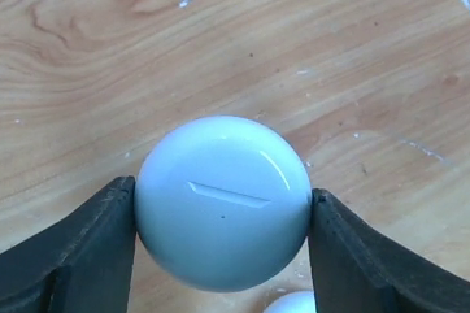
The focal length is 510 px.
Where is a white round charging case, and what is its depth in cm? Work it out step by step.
Position in the image: (223, 188)
Endpoints: (134, 203), (310, 203)
Span in the image = 310 - 134 = 176 px
Physical span ~ 4.6 cm
Distance from the camera = focal length * physical span / span in the image = 510 * 4.6 / 176 = 13.3 cm
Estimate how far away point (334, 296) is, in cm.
11.2
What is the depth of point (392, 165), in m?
0.249
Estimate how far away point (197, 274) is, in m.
0.133
